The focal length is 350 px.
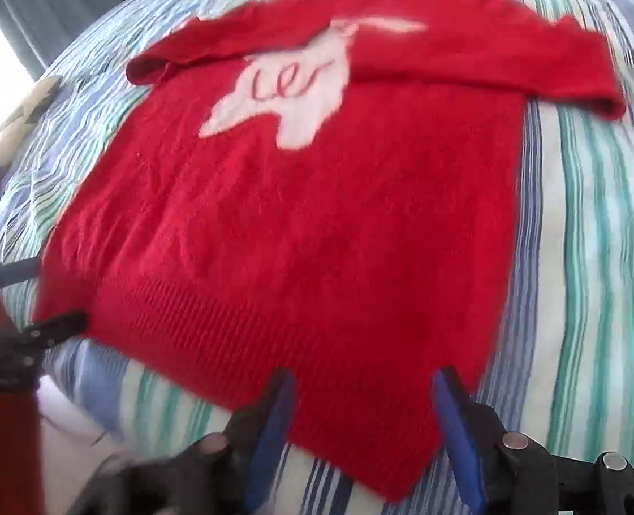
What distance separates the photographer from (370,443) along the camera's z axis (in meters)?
0.135

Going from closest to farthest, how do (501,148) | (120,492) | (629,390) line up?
(120,492)
(629,390)
(501,148)

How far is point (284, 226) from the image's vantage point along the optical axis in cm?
19.8

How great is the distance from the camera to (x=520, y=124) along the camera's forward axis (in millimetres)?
195

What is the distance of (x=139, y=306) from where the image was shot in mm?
199

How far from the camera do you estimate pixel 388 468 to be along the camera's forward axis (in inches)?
5.05

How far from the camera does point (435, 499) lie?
116 mm

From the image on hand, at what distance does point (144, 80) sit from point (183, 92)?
0.104 metres

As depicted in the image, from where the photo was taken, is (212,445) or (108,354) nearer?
(212,445)

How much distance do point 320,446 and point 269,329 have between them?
0.206 ft

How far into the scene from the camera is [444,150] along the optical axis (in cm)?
19.7

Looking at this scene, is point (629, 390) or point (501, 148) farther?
point (501, 148)

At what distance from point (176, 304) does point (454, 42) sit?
29.4cm

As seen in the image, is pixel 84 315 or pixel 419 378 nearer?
pixel 419 378

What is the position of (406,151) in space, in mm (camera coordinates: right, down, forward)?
(53, -66, 202)

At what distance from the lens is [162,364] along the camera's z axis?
0.177 metres

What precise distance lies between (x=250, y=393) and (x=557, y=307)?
158mm

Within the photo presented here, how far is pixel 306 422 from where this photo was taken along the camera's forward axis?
5.74 inches

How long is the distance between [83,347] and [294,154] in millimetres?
200

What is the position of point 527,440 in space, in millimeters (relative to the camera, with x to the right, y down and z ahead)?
(51, 45, 66)

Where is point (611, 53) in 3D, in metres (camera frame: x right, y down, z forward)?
(0.295, -0.228, 0.218)

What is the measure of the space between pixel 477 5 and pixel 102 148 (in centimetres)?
43.2

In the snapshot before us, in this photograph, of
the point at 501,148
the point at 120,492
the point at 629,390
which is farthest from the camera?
the point at 501,148
